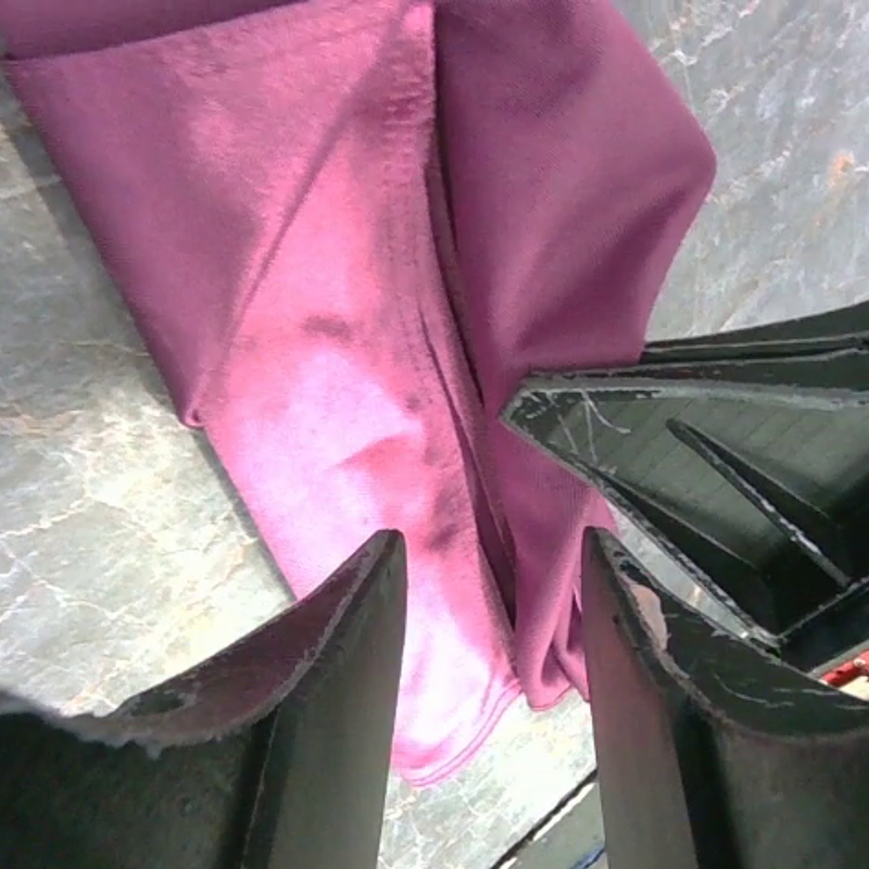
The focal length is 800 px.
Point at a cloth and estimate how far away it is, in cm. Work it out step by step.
Position in the image: (387, 182)
Endpoints: (179, 408), (704, 139)
Span in the image = √((704 − 179)² + (408 − 139)²) = 590 px
Physical span ≈ 12.6 cm
Distance = focal length × physical span / span in the image = 800 × 12.6 / 590 = 17.1 cm
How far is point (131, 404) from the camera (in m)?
0.162
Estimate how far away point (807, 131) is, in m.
0.311
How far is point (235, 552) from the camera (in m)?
0.194
